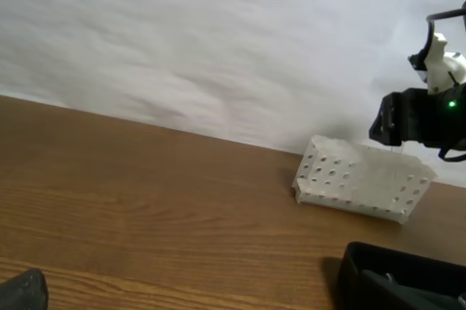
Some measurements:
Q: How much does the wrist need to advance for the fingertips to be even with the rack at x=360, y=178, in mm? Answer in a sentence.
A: The axial distance from the jaws to the rack at x=360, y=178 is 352 millimeters.
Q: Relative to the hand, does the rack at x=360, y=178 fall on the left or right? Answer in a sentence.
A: Measured against the claw, the rack at x=360, y=178 lies right.
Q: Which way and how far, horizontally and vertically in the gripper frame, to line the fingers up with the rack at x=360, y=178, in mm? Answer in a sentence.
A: The alignment correction needed for the rack at x=360, y=178 in the gripper's own frame is 219 millimeters to the right and 138 millimeters down.
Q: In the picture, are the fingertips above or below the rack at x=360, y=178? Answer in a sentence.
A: The fingertips appear below the rack at x=360, y=178 in the picture.
